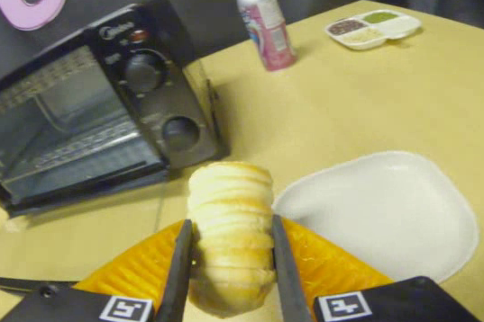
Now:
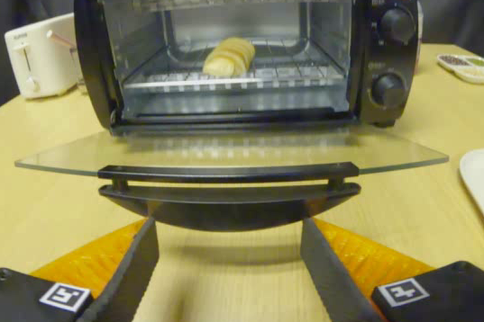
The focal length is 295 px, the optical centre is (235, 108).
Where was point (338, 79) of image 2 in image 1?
[140, 134]
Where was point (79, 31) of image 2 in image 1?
out of view
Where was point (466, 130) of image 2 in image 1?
[329, 138]
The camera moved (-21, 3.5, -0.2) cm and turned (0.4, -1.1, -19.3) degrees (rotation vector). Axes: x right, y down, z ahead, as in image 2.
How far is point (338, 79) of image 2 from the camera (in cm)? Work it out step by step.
In image 1: (140, 134)
Lens distortion: too large to triangulate
Depth by eye ≈ 30.3 cm
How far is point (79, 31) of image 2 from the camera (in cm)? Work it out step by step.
In image 1: out of view, so can't triangulate
Depth by eye ≈ 26.1 cm
